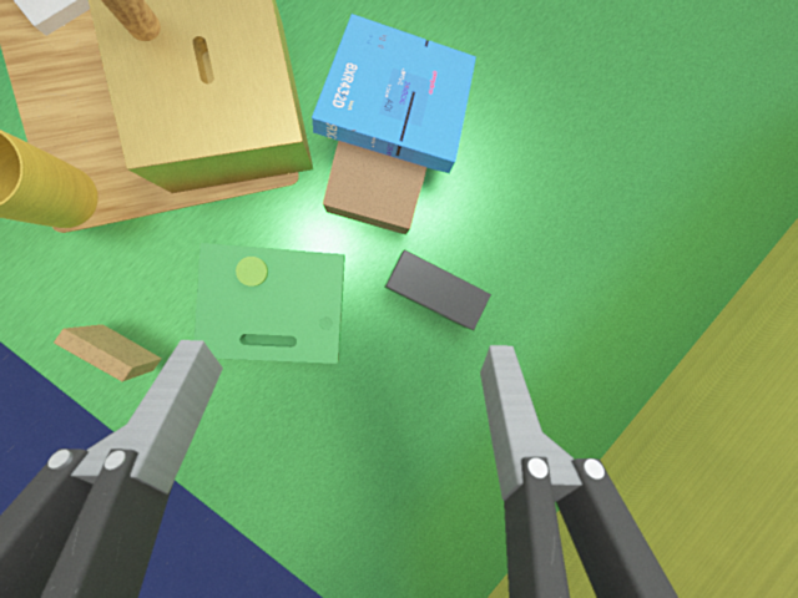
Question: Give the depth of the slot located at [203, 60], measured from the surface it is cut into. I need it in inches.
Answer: 0.8 inches

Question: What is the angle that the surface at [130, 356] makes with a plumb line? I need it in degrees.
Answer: 0°

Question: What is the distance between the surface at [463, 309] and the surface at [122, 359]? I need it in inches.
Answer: 13.5 inches

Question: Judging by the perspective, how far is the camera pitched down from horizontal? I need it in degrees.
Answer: 84°

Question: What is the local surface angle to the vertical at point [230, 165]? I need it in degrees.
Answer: 0°

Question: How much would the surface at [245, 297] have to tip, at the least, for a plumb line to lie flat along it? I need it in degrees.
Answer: 90°

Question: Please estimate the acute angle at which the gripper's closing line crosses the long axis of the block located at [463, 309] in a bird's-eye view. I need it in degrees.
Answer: 26°

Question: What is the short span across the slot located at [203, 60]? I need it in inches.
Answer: 0.5 inches

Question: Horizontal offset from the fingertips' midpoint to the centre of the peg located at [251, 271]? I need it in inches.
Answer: 4.8 inches

